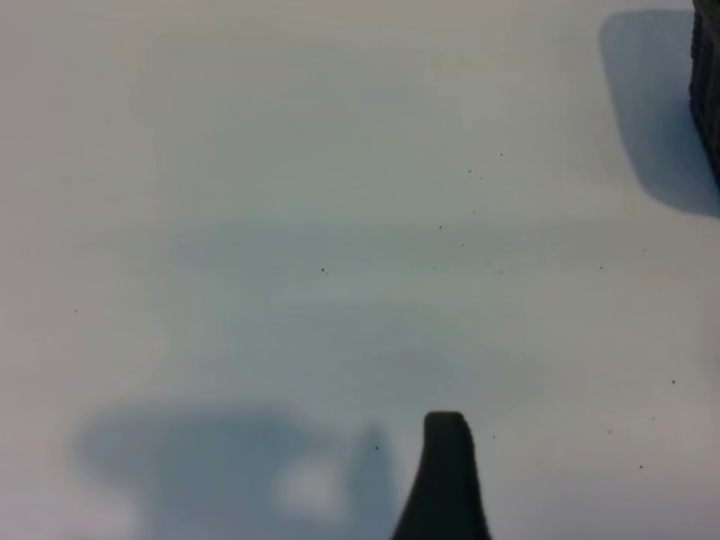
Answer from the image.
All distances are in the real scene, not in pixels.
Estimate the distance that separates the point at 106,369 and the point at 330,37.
30.2 cm
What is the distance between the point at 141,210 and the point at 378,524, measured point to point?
24.1 cm
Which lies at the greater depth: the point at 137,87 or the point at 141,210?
the point at 137,87
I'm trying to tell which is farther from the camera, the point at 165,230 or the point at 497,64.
the point at 497,64
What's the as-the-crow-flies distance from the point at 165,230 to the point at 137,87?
13.6 cm
